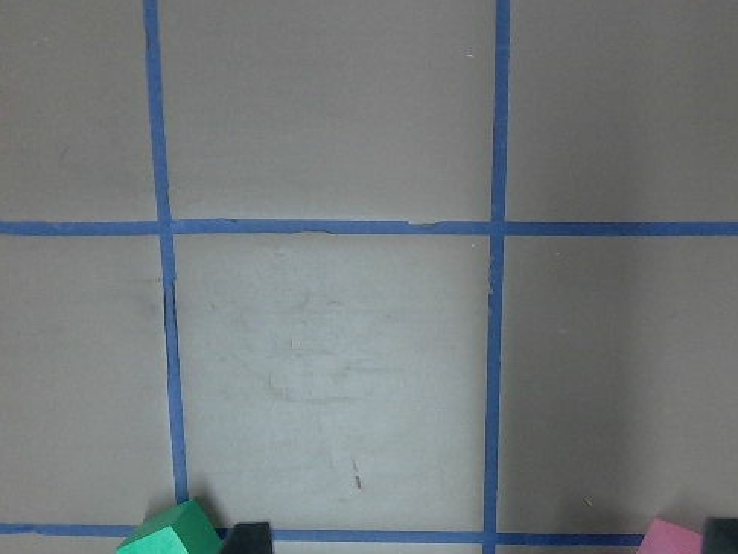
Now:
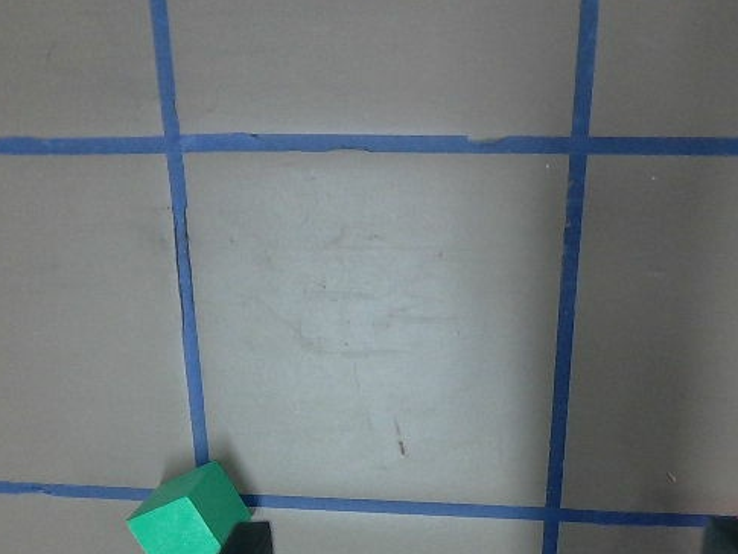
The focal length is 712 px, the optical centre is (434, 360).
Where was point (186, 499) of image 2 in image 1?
[170, 529]
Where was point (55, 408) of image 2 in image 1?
[51, 455]
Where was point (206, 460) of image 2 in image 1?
[185, 498]
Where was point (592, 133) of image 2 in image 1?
[507, 218]
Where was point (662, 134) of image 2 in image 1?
[564, 219]
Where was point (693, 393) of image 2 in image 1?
[601, 429]
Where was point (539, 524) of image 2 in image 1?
[478, 547]
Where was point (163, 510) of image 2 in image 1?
[149, 539]
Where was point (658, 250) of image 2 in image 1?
[565, 311]
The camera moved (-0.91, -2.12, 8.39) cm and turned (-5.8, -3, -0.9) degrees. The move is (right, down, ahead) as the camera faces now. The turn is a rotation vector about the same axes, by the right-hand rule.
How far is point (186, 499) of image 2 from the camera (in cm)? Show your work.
In image 1: (170, 529)
Lens distortion: small
Corrected for the turn = (170, 529) rotated by (5.8, 3, 0.9) degrees = (214, 448)
Shift in y = 448 - 499 = -51 px
Pixels from centre = 448 - 360 = 88 px
Depth = (focal length × move down - pixels from centre × move ahead) / shift = (712 × (-2.12) - 88 × 8.39) / (-51) = (-1509.44 - 738.32) / (-51) = -2247.76 / (-51) = 44.1 cm
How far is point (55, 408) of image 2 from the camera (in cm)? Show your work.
In image 1: (51, 455)
Lens distortion: small
Corrected for the turn = (51, 455) rotated by (5.8, 3, 0.9) degrees = (100, 375)
Shift in x = 100 - 55 = 45 px
Pixels from centre = 100 - 434 = -334 px
Depth = (focal length × move right - pixels from centre × move ahead) / shift = (712 × (-0.91) - (-334) × 8.39) / 45 = (-647.92 - (-2802.26)) / 45 = 2154.34 / 45 = 47.9 cm
